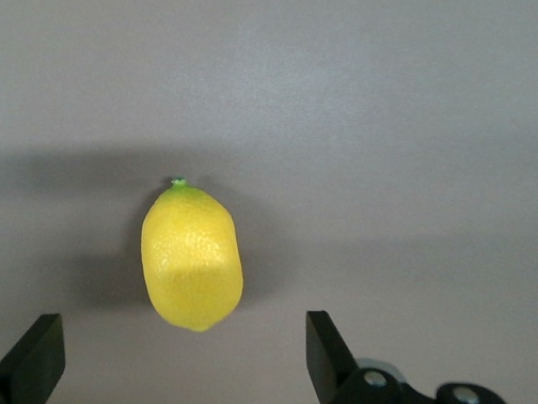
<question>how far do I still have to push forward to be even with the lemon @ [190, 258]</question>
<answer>Approximately 62 mm</answer>
